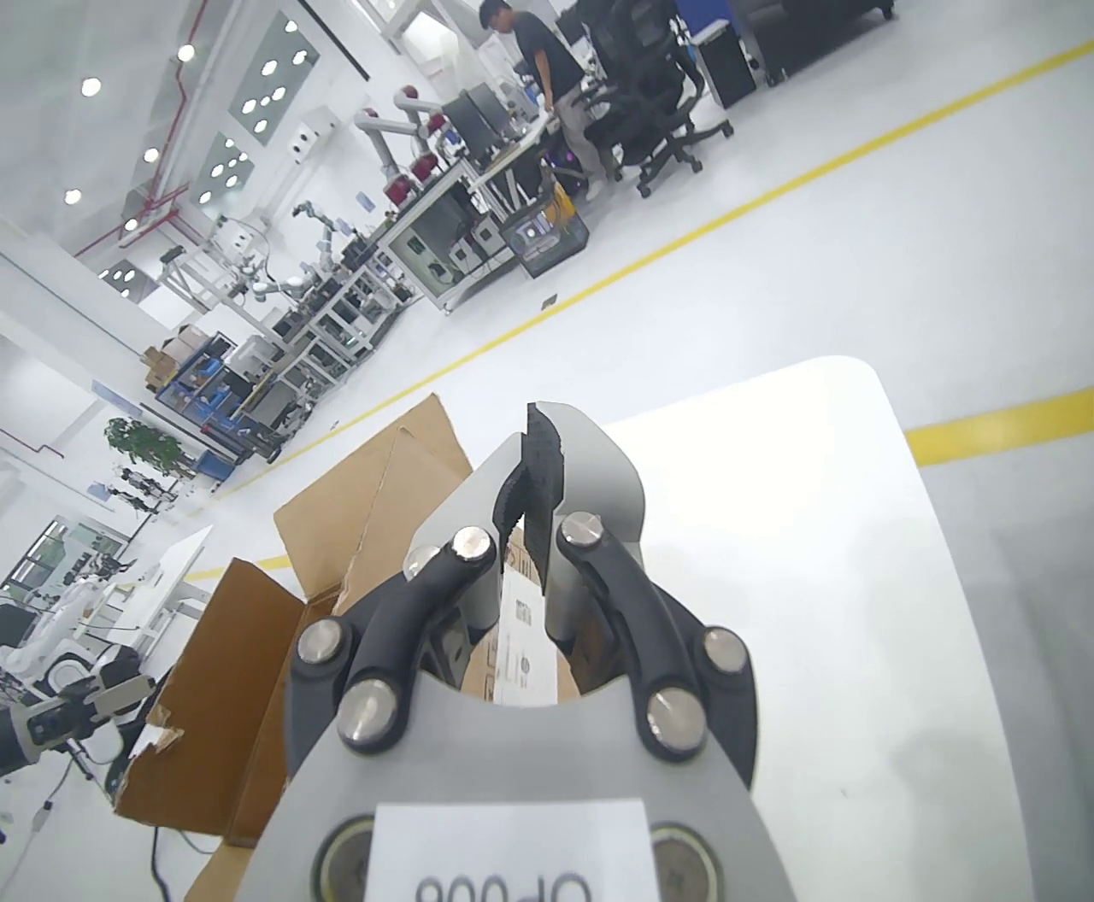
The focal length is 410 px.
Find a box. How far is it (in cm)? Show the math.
Location: (214, 775)
Edge pixels: (176, 828), (409, 411)
Span in pixels = sqrt((409 - 176)^2 + (828 - 411)^2) = 478 px
Real span: about 40.5 cm
Depth = focal length * real span / span in pixels = 410 * 40.5 / 478 = 34.7 cm
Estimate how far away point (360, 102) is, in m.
4.589
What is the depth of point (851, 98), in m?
1.839
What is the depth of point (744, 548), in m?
0.360
